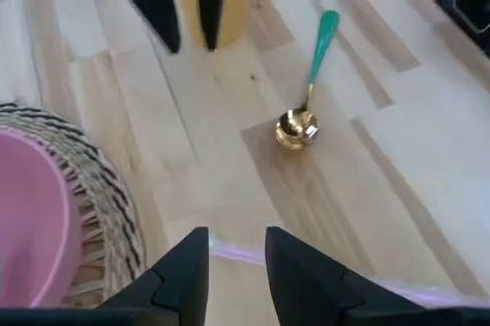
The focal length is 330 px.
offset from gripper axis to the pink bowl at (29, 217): left: 0.153 metres / down: 0.056 metres
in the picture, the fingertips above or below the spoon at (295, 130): below
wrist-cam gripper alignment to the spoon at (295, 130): right: 0.060 metres / up: 0.006 metres
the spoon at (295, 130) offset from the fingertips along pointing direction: 0.172 metres
